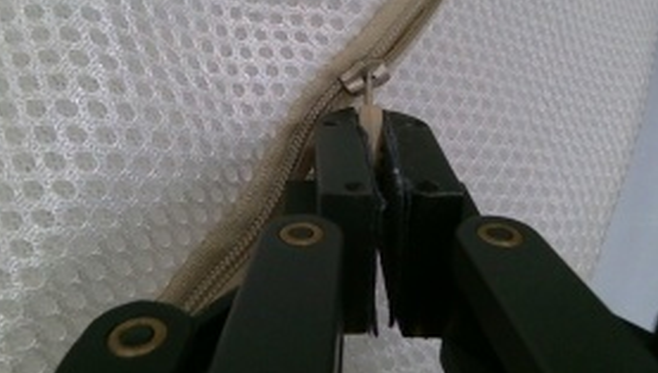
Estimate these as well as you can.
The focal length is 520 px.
What's the range from the camera to the spot at pixel (89, 181)?
=> 104 millimeters
what is distance of the spot at pixel (146, 243) to the camera
=> 99 millimeters
what depth is the spot at pixel (321, 146) at
=> 90 millimeters
Depth to the spot at pixel (340, 10), please.
=> 118 millimeters
camera to the spot at pixel (340, 262) longer than camera to the spot at pixel (405, 96)?
=> Nope
Given 100 millimeters, is the spot at pixel (205, 317) nearer the camera than that?
=> Yep
